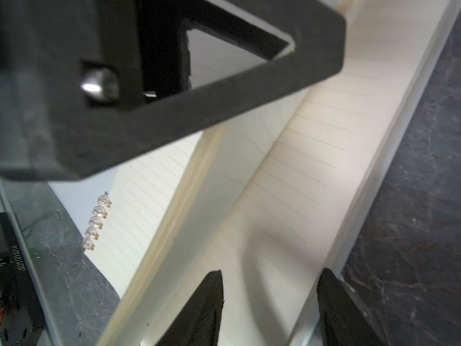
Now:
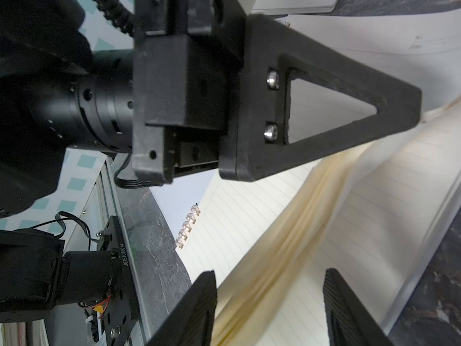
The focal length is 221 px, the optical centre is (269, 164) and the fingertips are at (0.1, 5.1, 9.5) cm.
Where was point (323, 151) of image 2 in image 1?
[210, 117]
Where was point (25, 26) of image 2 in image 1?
out of view
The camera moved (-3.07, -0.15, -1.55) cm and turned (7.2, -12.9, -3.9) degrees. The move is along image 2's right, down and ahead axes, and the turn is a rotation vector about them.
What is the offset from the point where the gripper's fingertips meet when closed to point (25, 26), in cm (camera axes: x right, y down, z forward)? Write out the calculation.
In image 1: out of view, so can't triangulate
Depth by eye ≈ 8.9 cm
Right of the camera ≈ -9.8 cm
Down from the camera ≈ -5.2 cm
Offset = (right, down, depth) − fingertips = (-9.8, -5.2, 8.9) − (0.1, 5.1, 9.5) = (-9.9, -10.3, -0.6) cm
Would closing now pinch that exact spot? no
